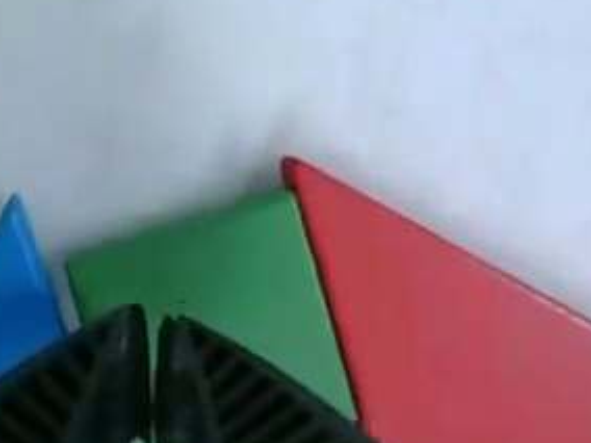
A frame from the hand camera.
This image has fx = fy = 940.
Q: how far is it the red triangle at (481,371) to the green square at (211,290)
Use mm.
A: They're about 44 millimetres apart.
Q: Q: distance between the surface at (410,213) and the surface at (209,256) in mm?
A: Best guess: 37 millimetres.
Q: So how far away from us is the green square at (211,290) in this picture in mm?
A: It's 143 millimetres away.
